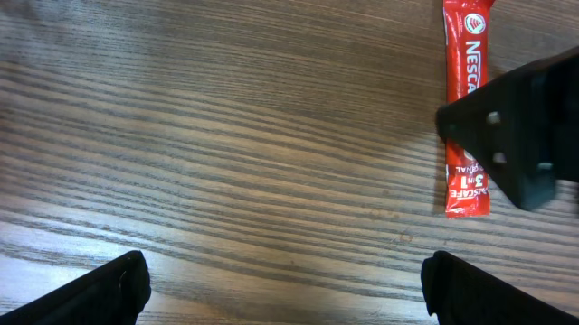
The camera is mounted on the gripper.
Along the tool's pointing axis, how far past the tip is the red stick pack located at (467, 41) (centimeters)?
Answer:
14.1 cm.
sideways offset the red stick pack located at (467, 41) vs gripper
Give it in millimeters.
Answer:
Right: 119 mm.
